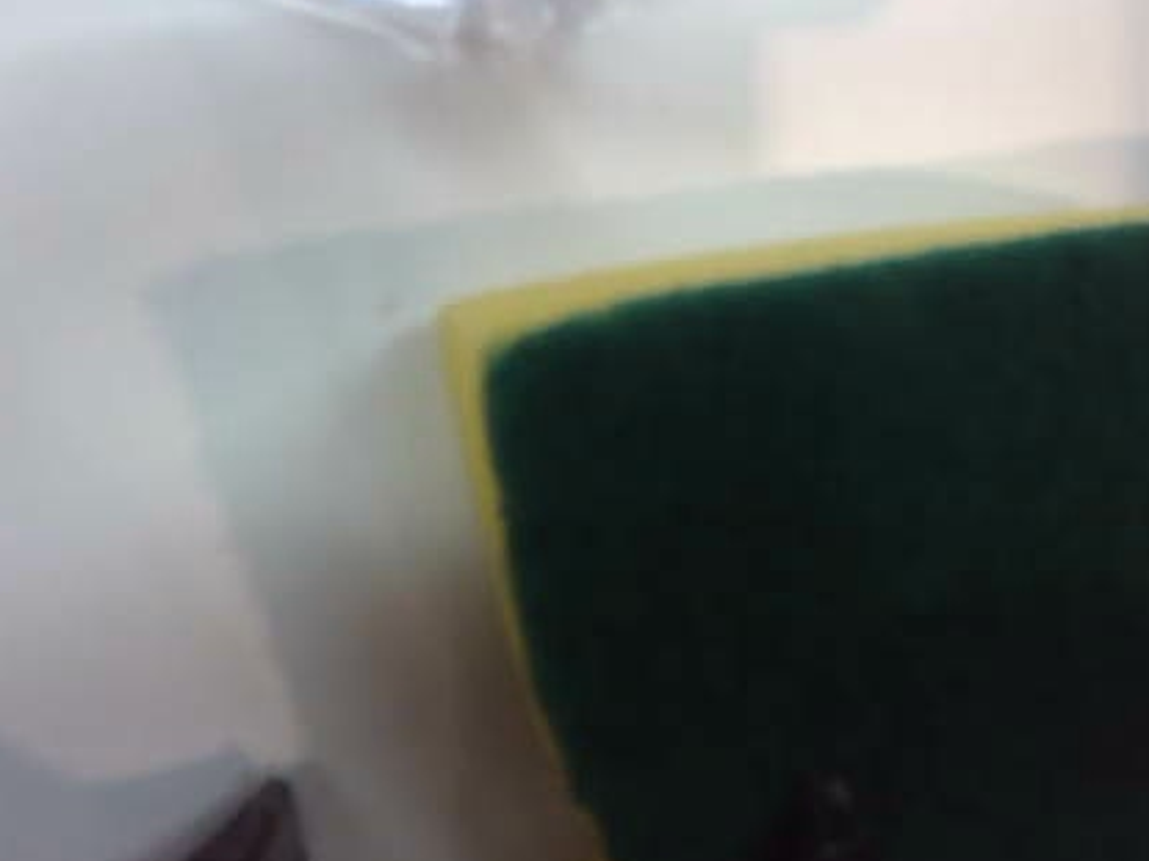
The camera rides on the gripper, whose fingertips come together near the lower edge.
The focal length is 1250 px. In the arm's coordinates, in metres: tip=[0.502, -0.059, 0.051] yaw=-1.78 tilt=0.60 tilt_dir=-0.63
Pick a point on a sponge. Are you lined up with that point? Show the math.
Sponge: at (942, 579)
Going straight down, the gripper lands at: (520, 797)
Error right in the picture: about 0.030 m
Error up in the picture: about 0.020 m
Picture right, in the arm's axes = (cos(yaw), sin(yaw)) = (cos(-1.78), sin(-1.78)) = (-0.208, -0.978)
Picture up, in the arm's axes = (-sin(yaw), cos(yaw)) = (0.978, -0.208)
Move = error right * picture right + error up * picture up = 0.030 * (-0.208, -0.978) + 0.020 * (0.978, -0.208) = (0.013, -0.033) m
Target = tip + move = (0.502, -0.059) + (0.013, -0.033) = (0.515, -0.092) m
Distance to move = sqrt(0.013^2 + (-0.033)^2) = 0.035 m
Lined up (within 0.02 m)? 0.035 >= 0.02, so no
